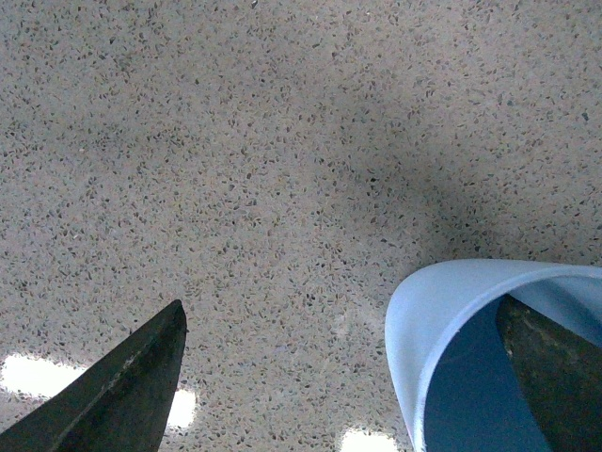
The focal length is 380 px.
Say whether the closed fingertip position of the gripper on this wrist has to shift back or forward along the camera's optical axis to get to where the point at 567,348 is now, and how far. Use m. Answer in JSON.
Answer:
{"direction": "back", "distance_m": 0.023}

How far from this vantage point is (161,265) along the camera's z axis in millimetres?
197

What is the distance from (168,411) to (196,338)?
4.41 inches

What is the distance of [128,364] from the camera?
0.072 m

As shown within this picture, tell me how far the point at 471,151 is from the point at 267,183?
0.108 meters

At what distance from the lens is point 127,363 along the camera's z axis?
0.237ft

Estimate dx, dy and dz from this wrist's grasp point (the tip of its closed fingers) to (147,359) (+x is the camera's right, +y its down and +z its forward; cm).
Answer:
(-4.1, 0.5, -2.5)

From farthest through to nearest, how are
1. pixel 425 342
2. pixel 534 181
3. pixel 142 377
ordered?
pixel 534 181 > pixel 425 342 > pixel 142 377

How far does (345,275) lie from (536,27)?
165 mm

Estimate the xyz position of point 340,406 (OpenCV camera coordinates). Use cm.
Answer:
(2.1, 9.2, 19.7)

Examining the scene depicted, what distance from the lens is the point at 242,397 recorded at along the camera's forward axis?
0.198 m

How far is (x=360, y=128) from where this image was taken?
0.643 ft

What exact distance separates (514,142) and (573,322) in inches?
3.98

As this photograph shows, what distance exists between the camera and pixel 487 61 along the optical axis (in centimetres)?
19.6

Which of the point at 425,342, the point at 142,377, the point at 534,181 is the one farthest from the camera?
the point at 534,181

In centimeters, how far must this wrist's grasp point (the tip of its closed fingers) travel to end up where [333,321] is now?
9.8

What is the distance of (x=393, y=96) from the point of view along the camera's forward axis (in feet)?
0.644

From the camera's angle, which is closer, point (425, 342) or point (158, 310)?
point (425, 342)

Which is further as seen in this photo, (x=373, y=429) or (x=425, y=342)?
(x=373, y=429)

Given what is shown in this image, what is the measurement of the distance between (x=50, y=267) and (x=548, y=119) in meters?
0.275

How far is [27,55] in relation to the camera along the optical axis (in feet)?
0.651

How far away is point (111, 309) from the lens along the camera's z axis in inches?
7.78

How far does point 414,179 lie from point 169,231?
0.131 m

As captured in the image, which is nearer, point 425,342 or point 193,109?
point 425,342

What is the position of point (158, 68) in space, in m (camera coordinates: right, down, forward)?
(-0.076, -0.087, 0.198)

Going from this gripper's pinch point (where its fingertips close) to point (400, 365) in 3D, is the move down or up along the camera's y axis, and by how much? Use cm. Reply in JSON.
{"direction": "down", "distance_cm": 2.0}

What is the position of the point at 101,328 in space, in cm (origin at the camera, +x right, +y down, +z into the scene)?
(-10.6, 5.1, 19.8)
